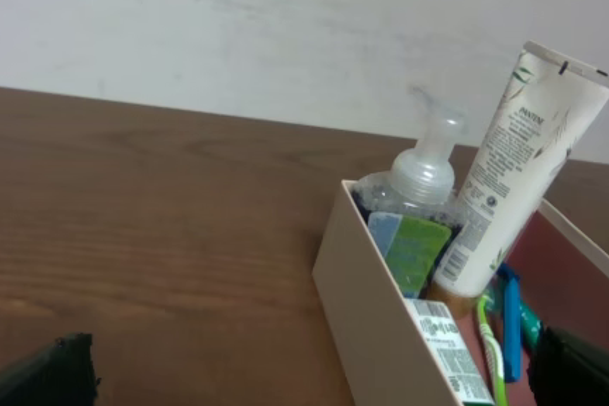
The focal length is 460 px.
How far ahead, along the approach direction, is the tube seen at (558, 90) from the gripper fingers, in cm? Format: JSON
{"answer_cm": 21.3}
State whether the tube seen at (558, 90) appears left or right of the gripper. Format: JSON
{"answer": "right"}
